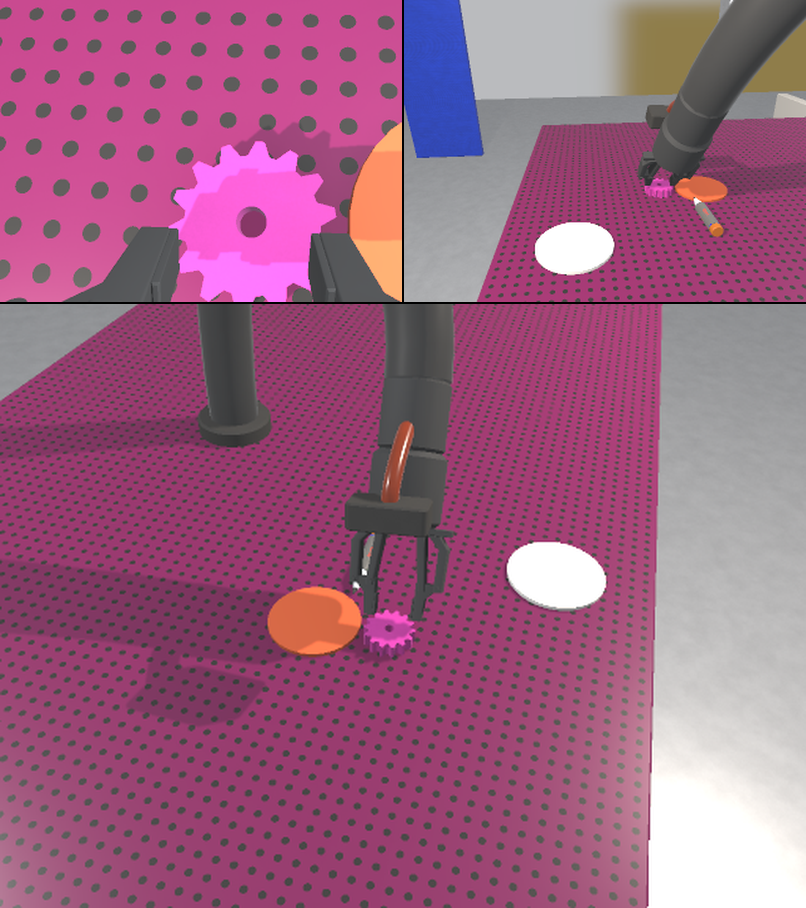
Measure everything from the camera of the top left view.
point (162,178)-the gear at (236,252) closer to camera = The gear at (236,252).
point (67,120) distance from viewpoint = 0.138 m.
d(the gear at (236,252), point (162,178)) = 0.037 m.
point (138,197) distance from lens = 0.125 m.
point (210,26) distance from point (67,120) = 0.062 m.
